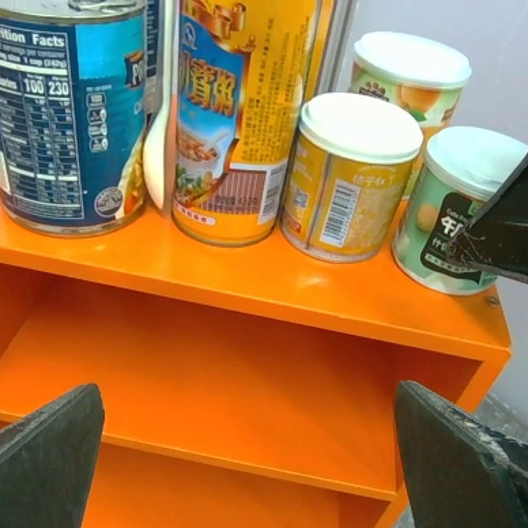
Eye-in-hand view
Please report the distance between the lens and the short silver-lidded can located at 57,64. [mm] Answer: About 229 millimeters from the camera.
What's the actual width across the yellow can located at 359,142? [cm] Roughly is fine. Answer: Somewhere near 6 centimeters.
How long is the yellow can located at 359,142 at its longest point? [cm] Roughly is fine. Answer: 9 centimeters.
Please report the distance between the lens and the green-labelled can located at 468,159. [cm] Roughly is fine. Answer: Roughly 27 centimeters from the viewpoint.
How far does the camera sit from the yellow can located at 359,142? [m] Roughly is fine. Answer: Roughly 0.26 meters from the viewpoint.
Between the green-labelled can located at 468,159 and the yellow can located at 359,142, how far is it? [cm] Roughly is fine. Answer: ~6 centimeters
